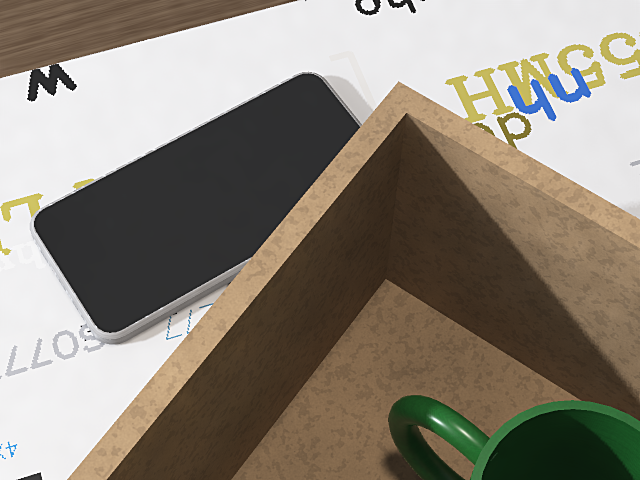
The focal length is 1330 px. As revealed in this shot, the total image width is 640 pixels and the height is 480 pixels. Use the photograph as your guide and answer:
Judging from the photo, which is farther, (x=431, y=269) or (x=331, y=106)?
(x=331, y=106)

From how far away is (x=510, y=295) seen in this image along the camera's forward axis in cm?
47.9

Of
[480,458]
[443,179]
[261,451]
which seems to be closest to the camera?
[480,458]

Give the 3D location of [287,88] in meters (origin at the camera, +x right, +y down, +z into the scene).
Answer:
(-0.014, -0.065, 0.569)

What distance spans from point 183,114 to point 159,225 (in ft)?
0.199

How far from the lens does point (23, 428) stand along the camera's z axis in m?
0.502

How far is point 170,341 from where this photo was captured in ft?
1.706

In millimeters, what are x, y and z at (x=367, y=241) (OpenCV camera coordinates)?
(17, 1, 475)

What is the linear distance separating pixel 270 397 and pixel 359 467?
0.047 m

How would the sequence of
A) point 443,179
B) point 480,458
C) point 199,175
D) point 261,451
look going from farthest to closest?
point 199,175, point 261,451, point 443,179, point 480,458

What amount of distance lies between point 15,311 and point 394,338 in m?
0.150

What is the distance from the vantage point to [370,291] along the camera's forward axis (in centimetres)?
52.0

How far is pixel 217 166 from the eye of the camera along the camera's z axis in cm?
55.0

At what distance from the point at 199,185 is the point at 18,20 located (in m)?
1.296

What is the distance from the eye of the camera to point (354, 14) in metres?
0.599

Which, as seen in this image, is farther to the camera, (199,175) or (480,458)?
(199,175)

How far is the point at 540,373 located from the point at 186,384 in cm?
17.7

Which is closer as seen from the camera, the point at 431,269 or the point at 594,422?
the point at 594,422

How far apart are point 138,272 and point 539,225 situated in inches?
6.78

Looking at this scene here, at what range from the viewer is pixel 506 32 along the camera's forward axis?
59.6 cm

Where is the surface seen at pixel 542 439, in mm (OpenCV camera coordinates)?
(74, 66, 439)

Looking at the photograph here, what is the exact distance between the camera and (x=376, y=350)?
51.6cm

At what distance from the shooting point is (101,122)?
569 millimetres
